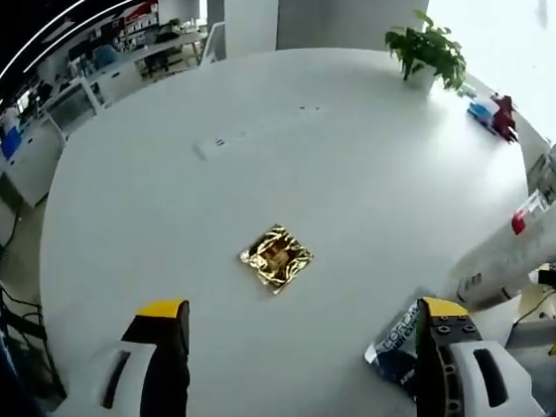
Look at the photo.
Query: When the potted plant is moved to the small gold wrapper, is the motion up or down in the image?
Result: down
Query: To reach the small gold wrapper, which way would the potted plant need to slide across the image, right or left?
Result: left
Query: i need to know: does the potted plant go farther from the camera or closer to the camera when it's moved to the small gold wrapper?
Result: closer
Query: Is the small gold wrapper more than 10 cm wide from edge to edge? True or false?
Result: False.
